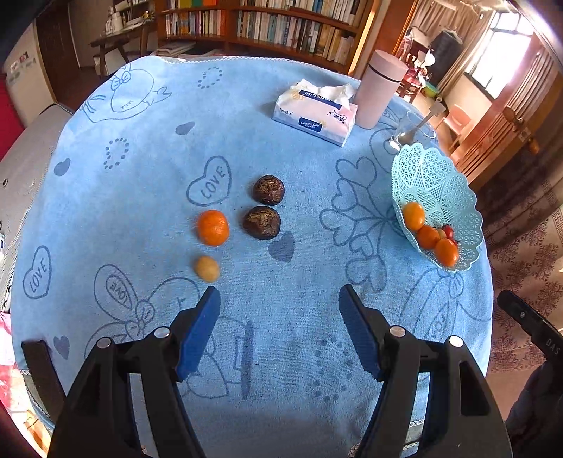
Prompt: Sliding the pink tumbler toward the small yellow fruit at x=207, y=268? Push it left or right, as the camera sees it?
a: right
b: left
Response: b

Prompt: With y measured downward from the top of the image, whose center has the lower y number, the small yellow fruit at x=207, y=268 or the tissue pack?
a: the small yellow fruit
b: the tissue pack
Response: b

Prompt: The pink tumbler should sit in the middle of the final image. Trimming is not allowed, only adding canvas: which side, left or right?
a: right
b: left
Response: a

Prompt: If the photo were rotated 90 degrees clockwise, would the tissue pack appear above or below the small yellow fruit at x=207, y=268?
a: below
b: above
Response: a

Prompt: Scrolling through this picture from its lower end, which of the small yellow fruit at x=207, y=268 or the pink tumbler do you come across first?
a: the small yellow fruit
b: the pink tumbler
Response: a

